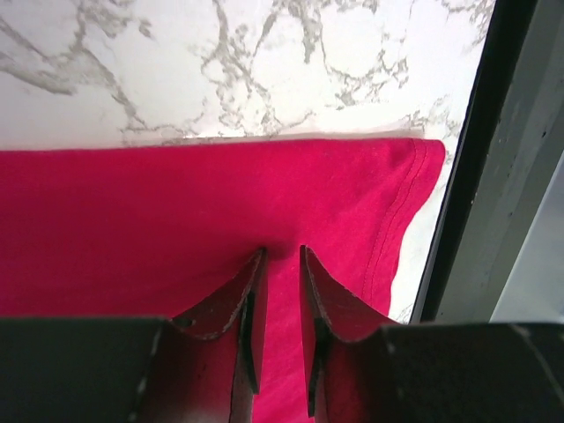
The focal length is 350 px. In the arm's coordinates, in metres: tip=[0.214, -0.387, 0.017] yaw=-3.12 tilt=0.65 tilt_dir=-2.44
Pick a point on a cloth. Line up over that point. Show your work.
Cloth: at (129, 231)
Spot straight below the gripper: (280, 253)
Error right in the picture: about -0.056 m
Error up in the picture: about 0.029 m
Picture right, in the arm's axes = (cos(yaw), sin(yaw)) = (cos(-3.12), sin(-3.12)) = (-1.000, -0.022)
Picture up, in the arm's axes = (-sin(yaw), cos(yaw)) = (0.022, -1.000)
Move = error right * picture right + error up * picture up = -0.056 * (-1.000, -0.022) + 0.029 * (0.022, -1.000) = (0.057, -0.028) m
Goal = tip + move = (0.214, -0.387) + (0.057, -0.028) = (0.271, -0.415) m
Length of the move = sqrt(0.057^2 + (-0.028)^2) = 0.064 m
Lined up to begin with (within 0.02 m)? 0.064 >= 0.02, so no
